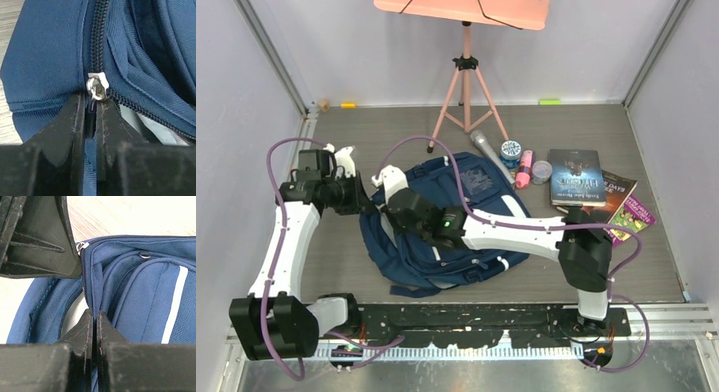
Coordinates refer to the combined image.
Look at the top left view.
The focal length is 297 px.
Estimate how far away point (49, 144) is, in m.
0.079
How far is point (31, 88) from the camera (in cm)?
14.7
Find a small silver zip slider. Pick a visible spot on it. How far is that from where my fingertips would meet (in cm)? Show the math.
Where the fingertips would meet: pixel (86, 95), depth ~ 14.9 cm
Small silver zip slider: pixel (97, 88), depth ~ 12.7 cm
Forward = object depth - fingertip depth = 12.7 - 14.9 = -2.2 cm
Right of the fingertips ~ 0.5 cm
Down from the fingertips ~ -0.6 cm
Straight-line distance = sqrt(forward**2 + right**2 + down**2) = sqrt((-2.2)**2 + 0.5**2 + (-0.6)**2) = 2.3 cm
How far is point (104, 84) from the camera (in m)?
0.125
